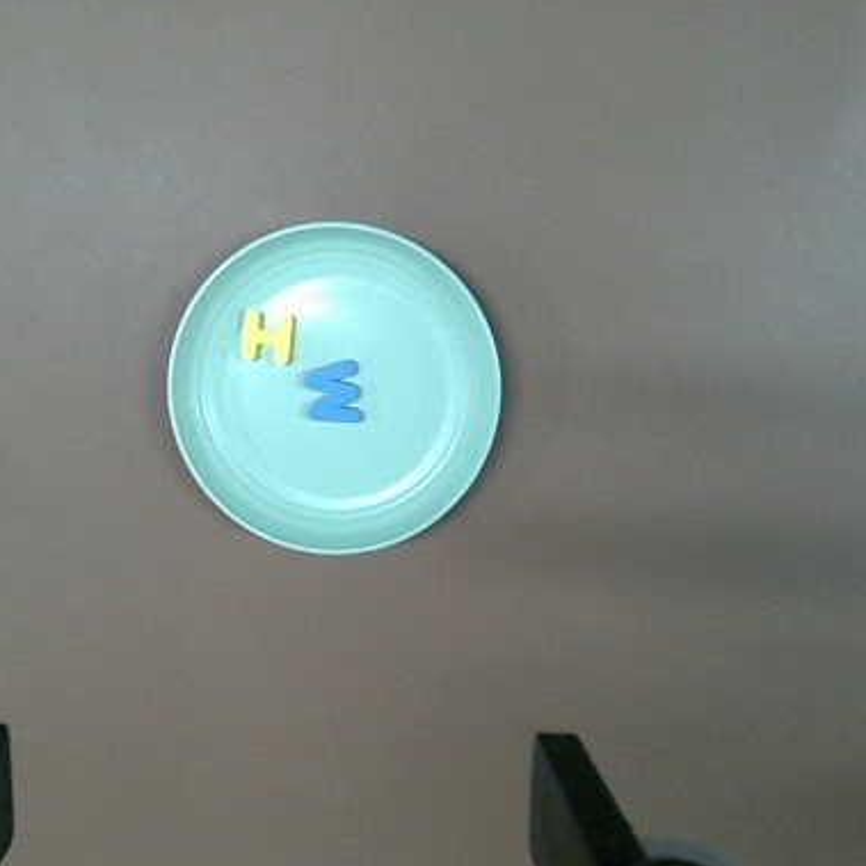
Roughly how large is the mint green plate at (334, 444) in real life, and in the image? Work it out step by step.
Real size ≈ 20.0 cm
Opposite edges: (333, 222), (333, 554)
Size in pixels = 554 − 222 = 332 px
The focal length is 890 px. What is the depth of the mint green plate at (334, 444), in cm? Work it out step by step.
Distance from the camera = focal length × real size / size in pixels = 890 × 20.0 / 332 = 53.6 cm
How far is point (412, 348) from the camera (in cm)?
54.0
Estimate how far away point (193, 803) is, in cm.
61.3
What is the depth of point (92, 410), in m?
0.571
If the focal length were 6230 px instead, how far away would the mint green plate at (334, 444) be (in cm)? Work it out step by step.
Distance from the camera = focal length × real size / size in pixels = 6230 × 20.0 / 332 = 375.3 cm
